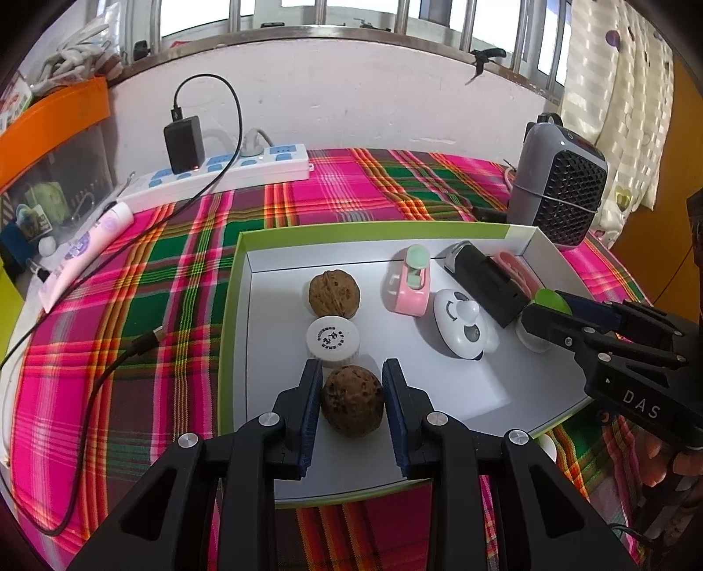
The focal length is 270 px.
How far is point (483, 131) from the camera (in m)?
0.445
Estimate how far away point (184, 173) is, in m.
0.254
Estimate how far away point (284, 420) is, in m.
0.079
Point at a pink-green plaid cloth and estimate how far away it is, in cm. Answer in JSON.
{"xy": [172, 278], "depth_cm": 17.4}
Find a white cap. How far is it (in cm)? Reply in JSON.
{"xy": [333, 340], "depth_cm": 12.7}
